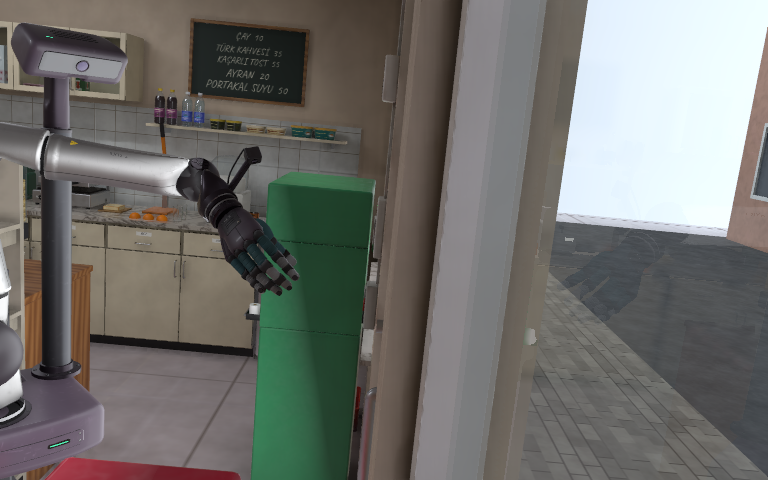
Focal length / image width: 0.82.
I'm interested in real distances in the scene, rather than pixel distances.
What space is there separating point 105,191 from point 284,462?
2841mm

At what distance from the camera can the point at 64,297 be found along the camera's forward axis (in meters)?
1.227

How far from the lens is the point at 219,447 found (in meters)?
3.202

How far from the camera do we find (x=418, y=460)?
64.6 centimetres

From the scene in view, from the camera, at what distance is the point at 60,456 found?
1089mm

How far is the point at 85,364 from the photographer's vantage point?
314.7 centimetres

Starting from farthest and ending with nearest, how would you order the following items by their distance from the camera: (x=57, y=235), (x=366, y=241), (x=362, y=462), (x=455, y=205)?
(x=366, y=241) → (x=57, y=235) → (x=362, y=462) → (x=455, y=205)

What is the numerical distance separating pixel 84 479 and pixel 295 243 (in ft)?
5.886

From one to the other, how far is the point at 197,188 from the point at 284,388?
5.345 feet

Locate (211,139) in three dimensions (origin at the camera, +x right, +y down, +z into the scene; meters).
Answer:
(-1.259, -0.734, 4.635)

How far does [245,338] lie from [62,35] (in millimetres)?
3391

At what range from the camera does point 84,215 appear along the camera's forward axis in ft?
13.635

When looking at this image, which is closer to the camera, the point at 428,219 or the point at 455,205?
the point at 455,205

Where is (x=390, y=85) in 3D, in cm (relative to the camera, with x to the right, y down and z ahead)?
(2.0, -47.8, 196.5)

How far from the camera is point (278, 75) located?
455.6 centimetres

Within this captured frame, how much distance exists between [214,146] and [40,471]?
2.528 meters

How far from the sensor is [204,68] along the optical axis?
4.550m

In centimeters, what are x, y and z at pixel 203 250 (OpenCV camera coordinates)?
(-119.4, 6.9, 420.1)

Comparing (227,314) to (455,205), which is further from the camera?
(227,314)

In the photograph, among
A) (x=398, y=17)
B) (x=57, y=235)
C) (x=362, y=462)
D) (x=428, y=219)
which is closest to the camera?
(x=428, y=219)

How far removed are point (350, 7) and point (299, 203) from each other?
8.358 ft

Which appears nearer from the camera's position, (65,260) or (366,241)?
(65,260)

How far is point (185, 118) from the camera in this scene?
4.442 meters
